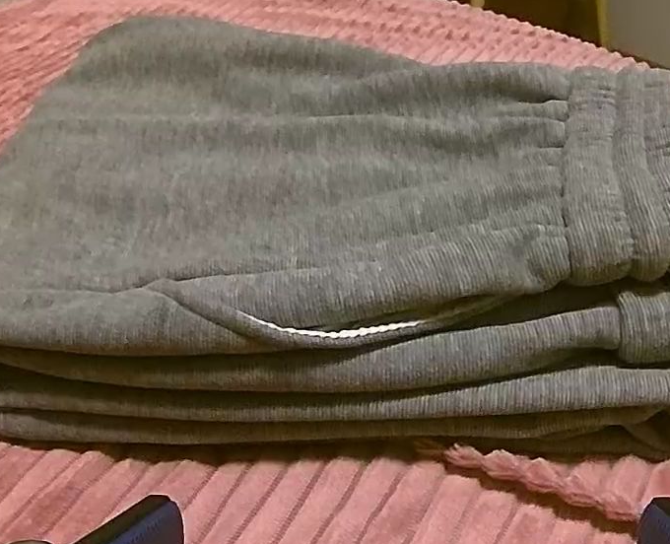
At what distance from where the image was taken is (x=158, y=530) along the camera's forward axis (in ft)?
0.369

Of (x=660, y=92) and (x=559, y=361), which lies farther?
(x=660, y=92)

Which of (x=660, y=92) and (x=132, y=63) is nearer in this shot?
(x=660, y=92)

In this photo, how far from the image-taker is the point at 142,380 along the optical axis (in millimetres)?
233

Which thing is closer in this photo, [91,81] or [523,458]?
[523,458]

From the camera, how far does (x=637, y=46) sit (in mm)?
1833

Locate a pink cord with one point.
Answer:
(527, 470)

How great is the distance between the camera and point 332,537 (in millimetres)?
215

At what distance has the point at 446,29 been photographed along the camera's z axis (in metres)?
0.602

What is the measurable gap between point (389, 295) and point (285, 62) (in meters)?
0.205

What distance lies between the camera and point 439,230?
0.255m

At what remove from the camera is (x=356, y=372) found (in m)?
0.227

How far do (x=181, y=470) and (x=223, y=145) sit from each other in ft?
0.527

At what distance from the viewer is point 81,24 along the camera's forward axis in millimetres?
635

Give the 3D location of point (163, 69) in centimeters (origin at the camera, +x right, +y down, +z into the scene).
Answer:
(-9.8, -11.4, 39.2)

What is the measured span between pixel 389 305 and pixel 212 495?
0.086m

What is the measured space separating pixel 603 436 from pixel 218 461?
0.442 ft

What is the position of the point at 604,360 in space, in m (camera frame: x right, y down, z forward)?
(0.091, 0.029, 0.234)
